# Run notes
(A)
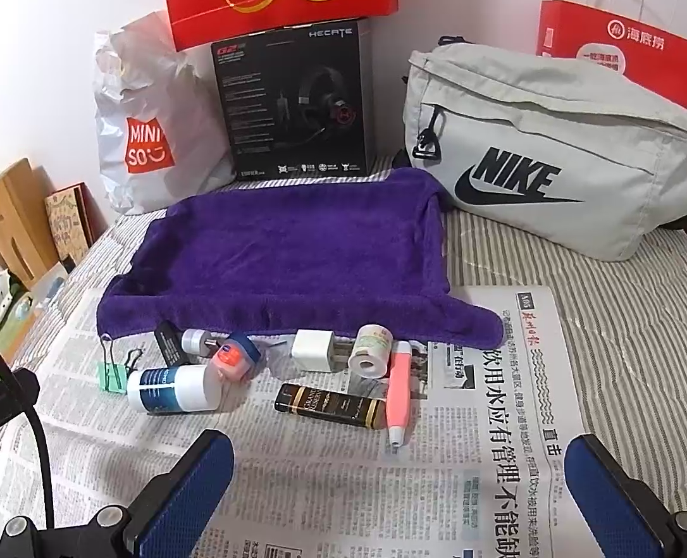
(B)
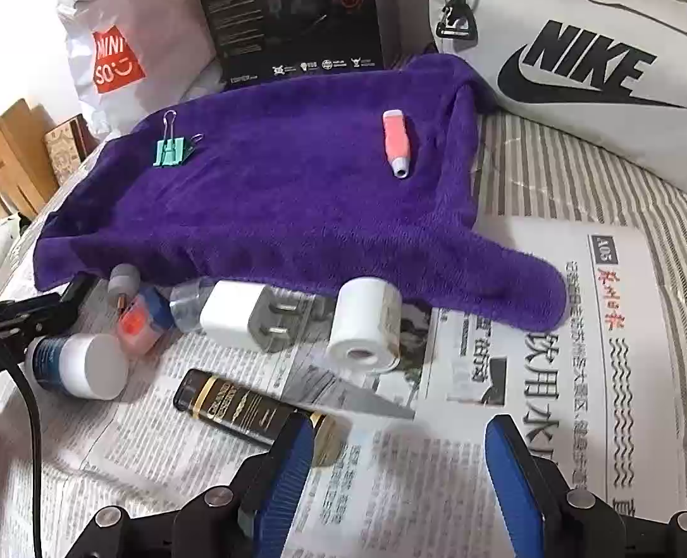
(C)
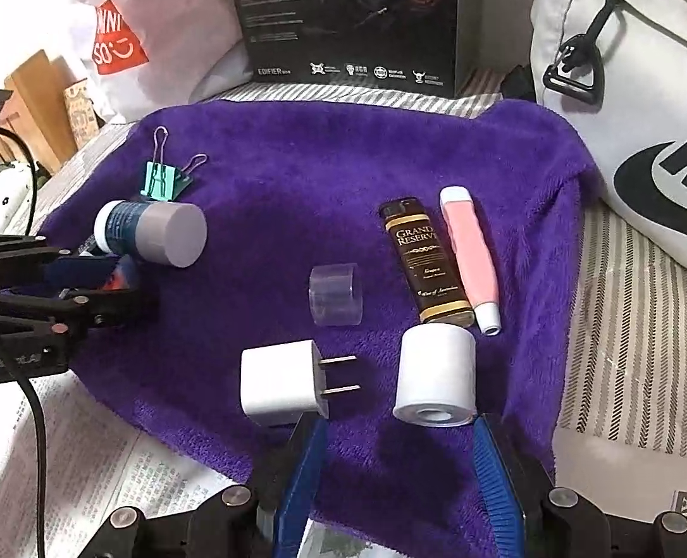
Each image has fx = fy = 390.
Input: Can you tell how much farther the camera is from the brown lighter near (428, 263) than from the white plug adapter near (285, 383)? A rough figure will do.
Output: approx. 4 centimeters
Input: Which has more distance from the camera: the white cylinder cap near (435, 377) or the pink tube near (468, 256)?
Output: the pink tube
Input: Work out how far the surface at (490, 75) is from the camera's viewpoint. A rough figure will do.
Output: approx. 32 centimeters
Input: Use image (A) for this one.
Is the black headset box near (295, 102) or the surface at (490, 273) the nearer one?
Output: the surface at (490, 273)
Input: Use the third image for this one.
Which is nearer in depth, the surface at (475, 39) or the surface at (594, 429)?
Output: the surface at (594, 429)
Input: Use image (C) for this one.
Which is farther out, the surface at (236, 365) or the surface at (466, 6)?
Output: the surface at (466, 6)
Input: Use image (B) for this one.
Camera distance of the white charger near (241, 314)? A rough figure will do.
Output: approx. 17 centimeters
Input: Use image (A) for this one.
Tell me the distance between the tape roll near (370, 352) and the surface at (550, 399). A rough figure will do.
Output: approx. 14 centimeters
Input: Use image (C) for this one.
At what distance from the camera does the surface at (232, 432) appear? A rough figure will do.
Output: approx. 15 centimeters
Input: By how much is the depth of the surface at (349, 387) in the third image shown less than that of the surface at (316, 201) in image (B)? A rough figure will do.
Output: 10 centimeters
